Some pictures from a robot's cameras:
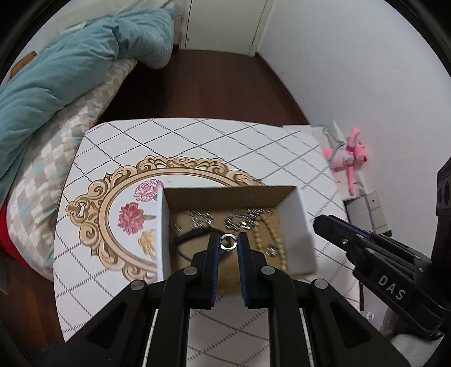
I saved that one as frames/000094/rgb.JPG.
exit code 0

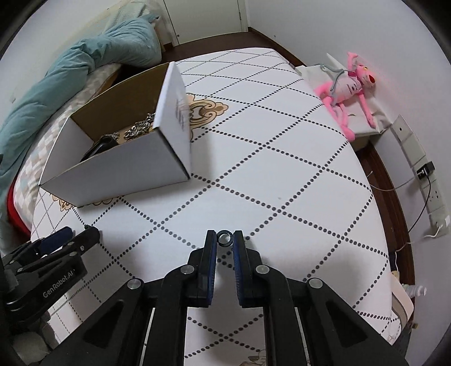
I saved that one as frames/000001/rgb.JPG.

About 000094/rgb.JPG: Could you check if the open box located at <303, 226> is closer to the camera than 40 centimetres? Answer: yes
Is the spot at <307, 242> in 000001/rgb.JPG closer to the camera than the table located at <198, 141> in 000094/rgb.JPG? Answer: yes
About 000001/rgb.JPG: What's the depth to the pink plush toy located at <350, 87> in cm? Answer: 43.2 centimetres
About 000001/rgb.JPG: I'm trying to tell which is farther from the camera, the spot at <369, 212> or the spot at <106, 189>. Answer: the spot at <106, 189>
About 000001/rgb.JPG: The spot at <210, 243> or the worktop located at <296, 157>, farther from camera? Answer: the worktop located at <296, 157>
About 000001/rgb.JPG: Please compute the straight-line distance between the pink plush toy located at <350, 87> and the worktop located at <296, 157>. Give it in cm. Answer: 60.7 centimetres
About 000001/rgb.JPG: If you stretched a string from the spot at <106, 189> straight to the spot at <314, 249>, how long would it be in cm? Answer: 20.2 centimetres
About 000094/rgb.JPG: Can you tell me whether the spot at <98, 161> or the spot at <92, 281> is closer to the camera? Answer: the spot at <92, 281>
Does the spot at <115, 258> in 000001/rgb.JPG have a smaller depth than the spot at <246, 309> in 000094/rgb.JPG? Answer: yes
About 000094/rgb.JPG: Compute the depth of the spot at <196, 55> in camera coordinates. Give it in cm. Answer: 146.9 centimetres
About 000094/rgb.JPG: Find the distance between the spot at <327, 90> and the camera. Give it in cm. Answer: 80.8 centimetres
